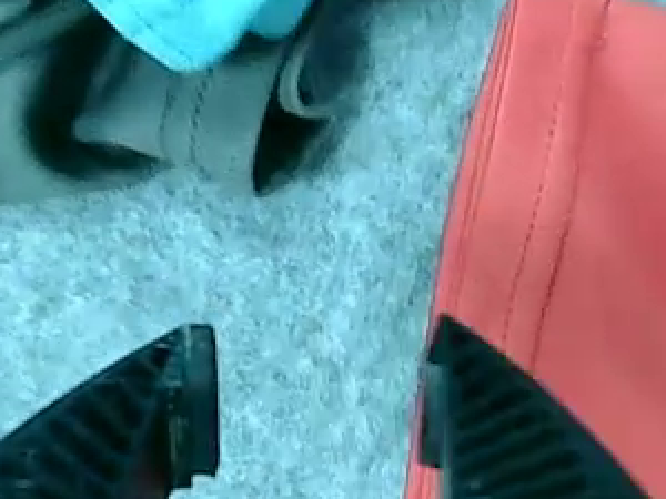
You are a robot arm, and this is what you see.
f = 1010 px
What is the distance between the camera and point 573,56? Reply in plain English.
The distance from the camera to point 573,56 is 18.3cm.

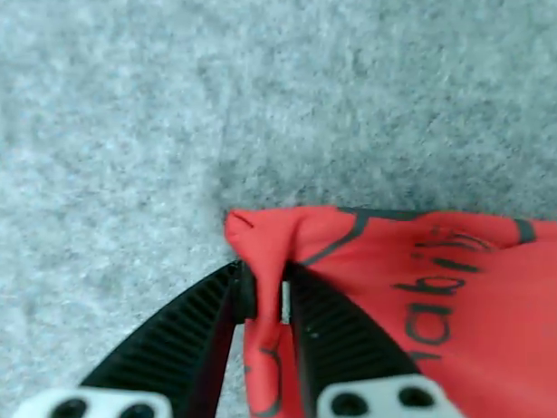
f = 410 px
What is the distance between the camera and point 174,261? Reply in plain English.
The distance from the camera to point 174,261 is 14.1cm.

